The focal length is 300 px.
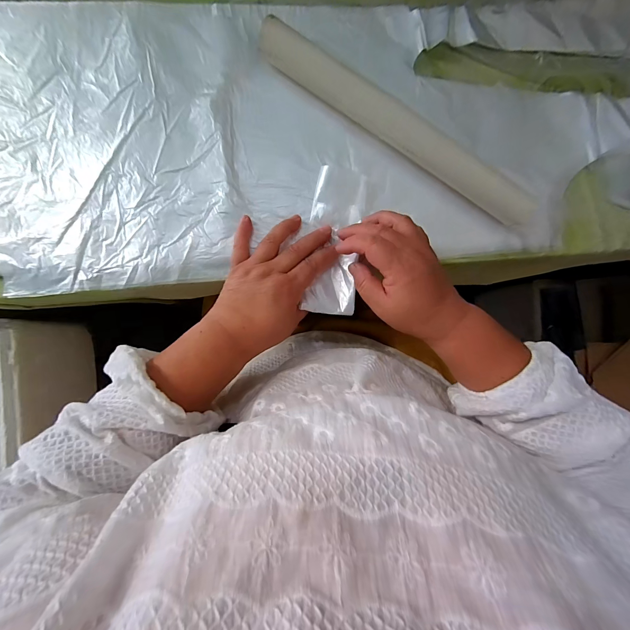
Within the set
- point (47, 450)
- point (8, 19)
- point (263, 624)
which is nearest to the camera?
point (263, 624)

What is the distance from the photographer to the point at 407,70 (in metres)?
0.367

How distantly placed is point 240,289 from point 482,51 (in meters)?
0.424

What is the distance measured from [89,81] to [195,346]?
1.093 feet

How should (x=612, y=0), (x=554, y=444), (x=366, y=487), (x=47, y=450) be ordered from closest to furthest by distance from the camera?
(x=366, y=487)
(x=47, y=450)
(x=554, y=444)
(x=612, y=0)

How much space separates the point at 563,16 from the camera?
381 millimetres

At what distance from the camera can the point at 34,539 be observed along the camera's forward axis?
174mm

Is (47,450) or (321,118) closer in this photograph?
(47,450)

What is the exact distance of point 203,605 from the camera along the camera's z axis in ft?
0.436

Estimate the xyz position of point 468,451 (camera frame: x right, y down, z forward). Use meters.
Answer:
(0.105, 0.093, 0.203)

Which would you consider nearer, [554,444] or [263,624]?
[263,624]

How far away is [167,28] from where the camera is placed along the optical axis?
34.4cm

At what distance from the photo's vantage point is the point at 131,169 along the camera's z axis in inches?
13.47

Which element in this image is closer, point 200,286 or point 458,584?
point 458,584

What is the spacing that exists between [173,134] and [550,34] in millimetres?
491

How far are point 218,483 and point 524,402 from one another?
0.858 ft

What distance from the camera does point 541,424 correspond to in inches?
10.73

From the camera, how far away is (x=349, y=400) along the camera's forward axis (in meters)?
0.244

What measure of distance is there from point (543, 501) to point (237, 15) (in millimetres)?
552

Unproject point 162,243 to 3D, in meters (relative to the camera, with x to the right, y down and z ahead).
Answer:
(-0.176, -0.082, 0.342)

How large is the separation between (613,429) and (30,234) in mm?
608

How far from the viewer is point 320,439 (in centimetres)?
20.7

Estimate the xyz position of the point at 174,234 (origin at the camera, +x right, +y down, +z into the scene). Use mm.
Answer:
(-162, -93, 345)
